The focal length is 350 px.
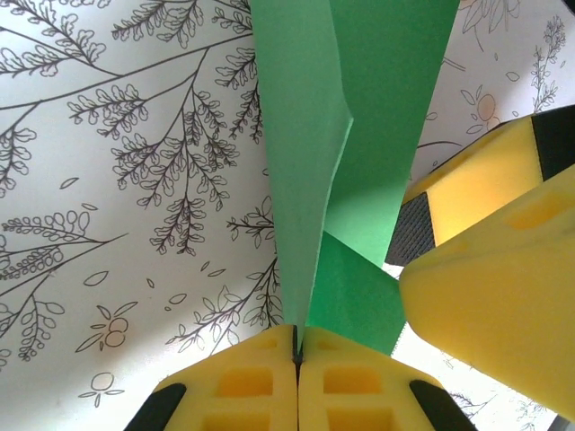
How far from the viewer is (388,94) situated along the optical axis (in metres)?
0.105

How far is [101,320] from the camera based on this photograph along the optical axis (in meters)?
0.100

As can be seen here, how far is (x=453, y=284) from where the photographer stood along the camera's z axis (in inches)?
2.49

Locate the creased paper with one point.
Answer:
[345, 134]

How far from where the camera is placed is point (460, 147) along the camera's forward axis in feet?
0.513

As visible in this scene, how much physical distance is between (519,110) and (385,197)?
0.113 meters

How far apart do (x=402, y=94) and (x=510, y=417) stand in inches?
7.58

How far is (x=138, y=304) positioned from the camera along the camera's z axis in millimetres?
104

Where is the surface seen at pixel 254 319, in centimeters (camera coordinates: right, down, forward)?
(-1.2, 3.5, 12.0)

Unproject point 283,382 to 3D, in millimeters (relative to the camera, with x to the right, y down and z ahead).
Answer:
(-1, 30, 63)

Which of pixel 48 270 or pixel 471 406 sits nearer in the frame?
pixel 48 270

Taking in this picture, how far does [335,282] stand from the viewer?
0.350 feet

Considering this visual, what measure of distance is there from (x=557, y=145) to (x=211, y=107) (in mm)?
113

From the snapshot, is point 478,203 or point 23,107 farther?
point 478,203

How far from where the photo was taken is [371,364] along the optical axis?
2.72 inches

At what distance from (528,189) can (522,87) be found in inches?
3.31

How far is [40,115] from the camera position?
8.9cm

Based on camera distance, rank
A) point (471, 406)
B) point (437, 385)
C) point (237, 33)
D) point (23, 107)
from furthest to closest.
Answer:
point (471, 406), point (237, 33), point (23, 107), point (437, 385)
